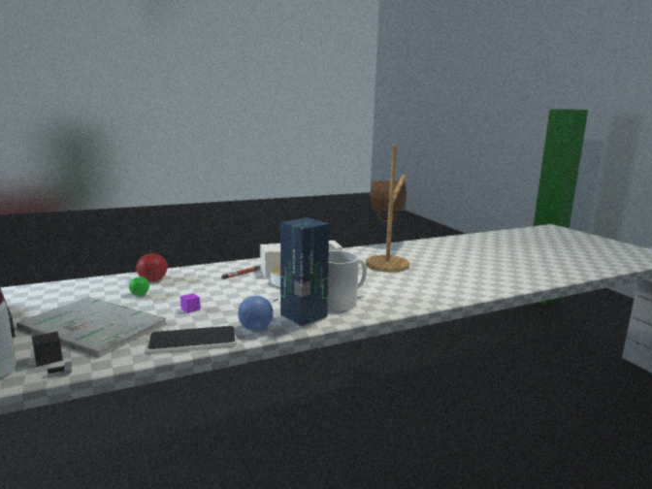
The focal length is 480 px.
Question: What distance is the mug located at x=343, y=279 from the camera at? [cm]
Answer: Approximately 98.3 centimeters

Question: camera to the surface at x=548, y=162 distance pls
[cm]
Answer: Approximately 260.7 centimeters

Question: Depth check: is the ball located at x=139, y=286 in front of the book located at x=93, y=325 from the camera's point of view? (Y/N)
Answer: N

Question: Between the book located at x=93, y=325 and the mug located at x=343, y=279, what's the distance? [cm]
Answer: Approximately 48.5 centimeters

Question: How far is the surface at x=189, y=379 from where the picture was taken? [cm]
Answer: Approximately 188.3 centimeters

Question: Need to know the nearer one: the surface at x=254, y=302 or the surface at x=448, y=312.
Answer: The surface at x=254, y=302

